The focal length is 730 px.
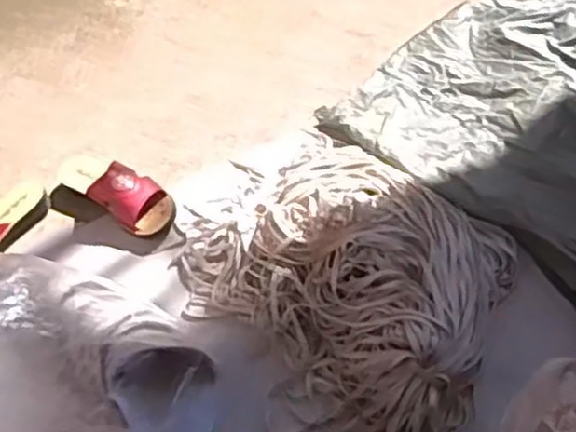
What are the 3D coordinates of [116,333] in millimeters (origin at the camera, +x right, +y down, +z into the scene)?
(-206, 143, 936)

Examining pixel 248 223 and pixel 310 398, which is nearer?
pixel 310 398

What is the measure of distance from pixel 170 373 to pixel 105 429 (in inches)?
3.89

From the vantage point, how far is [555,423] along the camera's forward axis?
25.24 inches

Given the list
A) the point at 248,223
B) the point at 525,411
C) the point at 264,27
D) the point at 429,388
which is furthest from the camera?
the point at 264,27

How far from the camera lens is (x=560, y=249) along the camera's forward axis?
1.053 metres

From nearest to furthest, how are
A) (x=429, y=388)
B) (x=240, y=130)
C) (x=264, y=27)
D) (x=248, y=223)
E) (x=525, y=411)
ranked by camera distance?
(x=525, y=411), (x=429, y=388), (x=248, y=223), (x=240, y=130), (x=264, y=27)

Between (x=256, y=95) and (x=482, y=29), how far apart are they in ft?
1.457

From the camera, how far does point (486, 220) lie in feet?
3.563

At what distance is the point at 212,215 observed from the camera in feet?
3.843

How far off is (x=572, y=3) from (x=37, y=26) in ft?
3.516

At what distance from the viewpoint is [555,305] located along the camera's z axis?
1.030 meters

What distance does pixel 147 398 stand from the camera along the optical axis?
924 millimetres

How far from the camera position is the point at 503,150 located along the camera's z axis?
3.828ft

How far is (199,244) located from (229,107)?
29.8 cm

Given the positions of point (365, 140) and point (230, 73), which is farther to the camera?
point (230, 73)

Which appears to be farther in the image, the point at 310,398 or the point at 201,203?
the point at 201,203

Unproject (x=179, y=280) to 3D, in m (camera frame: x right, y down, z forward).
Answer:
(-0.158, 0.095, 1.121)

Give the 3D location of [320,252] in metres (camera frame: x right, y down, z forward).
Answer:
(0.046, 0.051, 1.028)

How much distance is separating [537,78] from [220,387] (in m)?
0.730

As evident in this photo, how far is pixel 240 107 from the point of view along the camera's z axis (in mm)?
1311

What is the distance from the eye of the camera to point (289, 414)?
0.979 m

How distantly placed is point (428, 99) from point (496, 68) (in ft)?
0.451
